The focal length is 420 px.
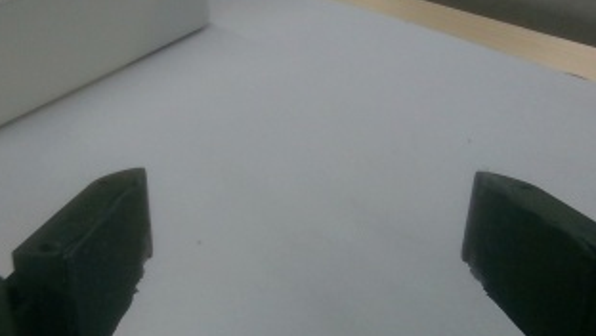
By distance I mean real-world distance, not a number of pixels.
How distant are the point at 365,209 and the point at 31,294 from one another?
210 mm

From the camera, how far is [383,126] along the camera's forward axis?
1.010 ft

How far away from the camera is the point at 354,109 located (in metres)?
0.323

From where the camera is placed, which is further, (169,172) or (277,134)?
(277,134)

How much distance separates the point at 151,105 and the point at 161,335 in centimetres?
19.4

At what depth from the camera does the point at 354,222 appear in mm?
249

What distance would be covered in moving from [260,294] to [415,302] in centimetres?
7.9

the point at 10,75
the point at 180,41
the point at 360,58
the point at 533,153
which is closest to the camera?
the point at 533,153

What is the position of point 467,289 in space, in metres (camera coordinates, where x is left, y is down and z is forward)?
(-0.085, 0.062, 0.217)

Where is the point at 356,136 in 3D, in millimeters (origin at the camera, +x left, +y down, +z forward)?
(-41, -23, 301)

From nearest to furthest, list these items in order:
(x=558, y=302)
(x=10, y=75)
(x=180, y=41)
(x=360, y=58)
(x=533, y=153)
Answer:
(x=558, y=302) < (x=533, y=153) < (x=10, y=75) < (x=360, y=58) < (x=180, y=41)

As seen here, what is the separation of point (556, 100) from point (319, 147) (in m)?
0.181

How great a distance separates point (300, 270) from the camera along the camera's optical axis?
0.228 meters

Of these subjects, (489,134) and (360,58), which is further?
(360,58)

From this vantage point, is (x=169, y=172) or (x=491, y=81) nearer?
(x=169, y=172)

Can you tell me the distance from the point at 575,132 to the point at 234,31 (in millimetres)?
303

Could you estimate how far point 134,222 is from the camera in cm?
8.5

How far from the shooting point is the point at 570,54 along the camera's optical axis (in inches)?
15.52

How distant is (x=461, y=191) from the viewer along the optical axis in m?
0.262

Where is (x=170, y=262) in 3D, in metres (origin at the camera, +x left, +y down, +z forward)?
(0.073, 0.054, 0.233)

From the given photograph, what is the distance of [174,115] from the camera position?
325 millimetres

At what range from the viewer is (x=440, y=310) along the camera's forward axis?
210 mm

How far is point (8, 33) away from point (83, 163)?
111 mm
